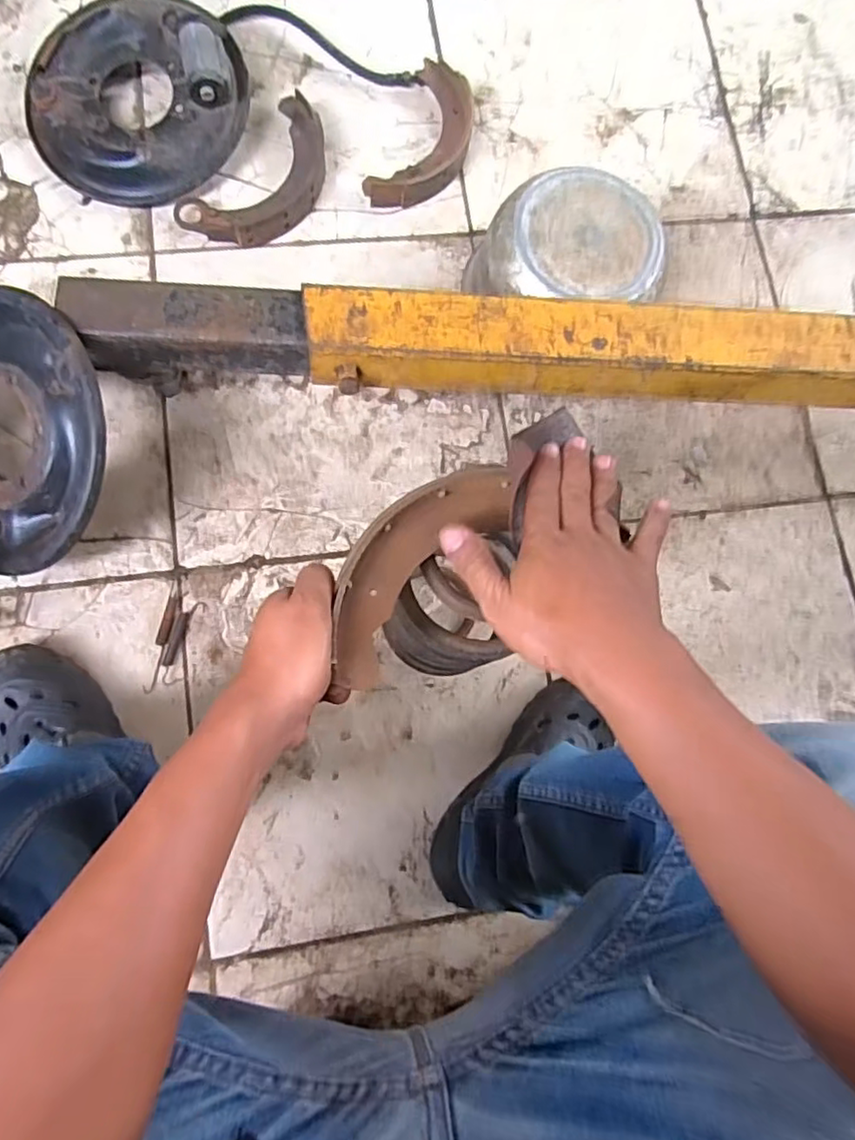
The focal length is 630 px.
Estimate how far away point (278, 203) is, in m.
0.776
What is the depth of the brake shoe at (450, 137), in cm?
81.8
